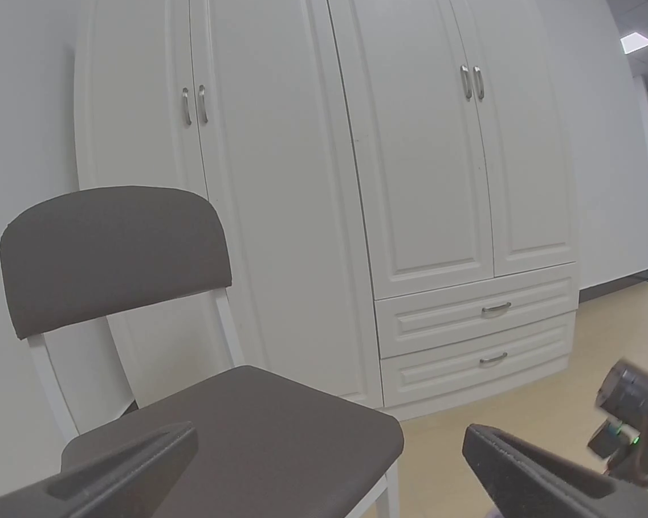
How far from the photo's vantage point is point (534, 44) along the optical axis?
2.505 ft

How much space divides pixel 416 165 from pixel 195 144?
0.602 meters

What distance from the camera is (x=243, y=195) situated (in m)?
0.757

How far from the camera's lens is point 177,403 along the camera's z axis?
1.342ft

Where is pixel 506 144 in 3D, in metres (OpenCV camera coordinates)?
(0.562, -0.364, 0.802)

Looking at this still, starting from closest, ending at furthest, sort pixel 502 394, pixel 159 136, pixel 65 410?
pixel 65 410
pixel 159 136
pixel 502 394

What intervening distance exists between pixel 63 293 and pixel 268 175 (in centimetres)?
54.4

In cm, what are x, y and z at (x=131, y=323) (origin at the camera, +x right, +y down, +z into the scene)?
(-56.4, 18.0, 75.5)

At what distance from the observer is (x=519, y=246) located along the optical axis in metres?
0.844

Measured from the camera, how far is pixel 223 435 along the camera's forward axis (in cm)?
32.7

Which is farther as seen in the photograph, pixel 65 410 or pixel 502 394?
pixel 502 394

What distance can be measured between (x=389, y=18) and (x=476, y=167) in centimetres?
51.3

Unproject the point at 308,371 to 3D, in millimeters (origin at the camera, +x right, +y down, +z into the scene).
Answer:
(-46, 330, 830)

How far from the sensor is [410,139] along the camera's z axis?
779 millimetres

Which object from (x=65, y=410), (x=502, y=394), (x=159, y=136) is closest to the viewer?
(x=65, y=410)

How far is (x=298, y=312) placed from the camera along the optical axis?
805mm

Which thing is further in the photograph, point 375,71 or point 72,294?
point 375,71

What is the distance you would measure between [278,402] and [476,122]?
0.902m

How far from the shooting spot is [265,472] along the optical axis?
10.14 inches

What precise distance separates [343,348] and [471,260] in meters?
0.464

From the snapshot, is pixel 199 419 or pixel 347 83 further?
pixel 347 83

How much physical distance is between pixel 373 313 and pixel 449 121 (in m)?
0.601

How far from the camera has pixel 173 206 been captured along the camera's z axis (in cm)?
49.6
